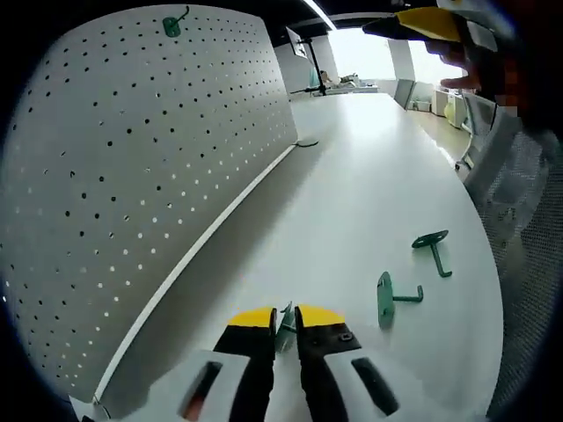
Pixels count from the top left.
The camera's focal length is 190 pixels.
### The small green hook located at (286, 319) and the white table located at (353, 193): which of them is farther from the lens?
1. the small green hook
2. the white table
2

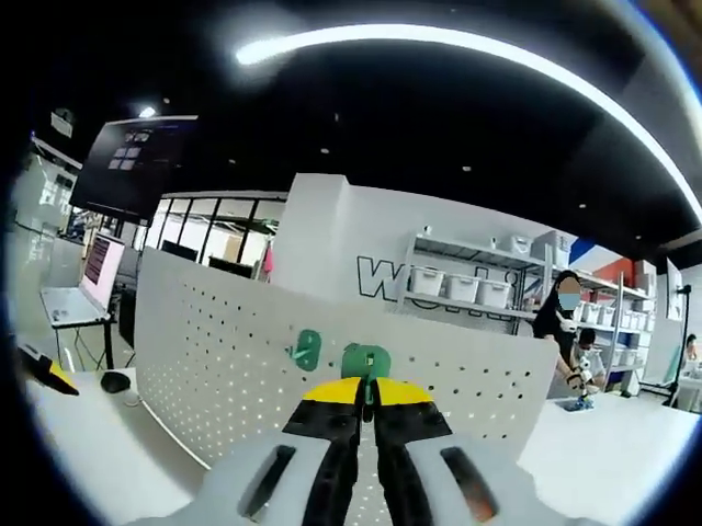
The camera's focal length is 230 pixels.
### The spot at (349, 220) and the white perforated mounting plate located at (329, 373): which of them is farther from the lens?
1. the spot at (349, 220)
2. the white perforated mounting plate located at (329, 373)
1

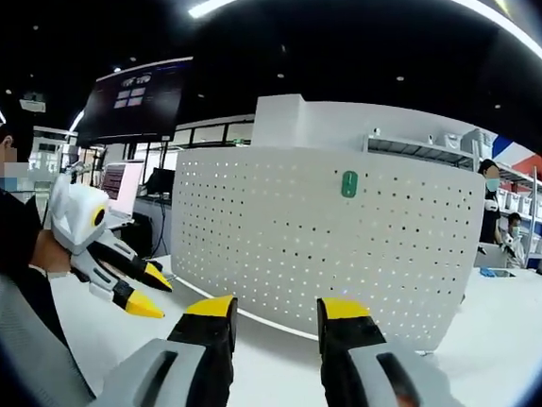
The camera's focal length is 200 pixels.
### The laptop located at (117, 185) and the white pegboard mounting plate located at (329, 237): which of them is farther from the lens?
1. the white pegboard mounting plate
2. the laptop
2

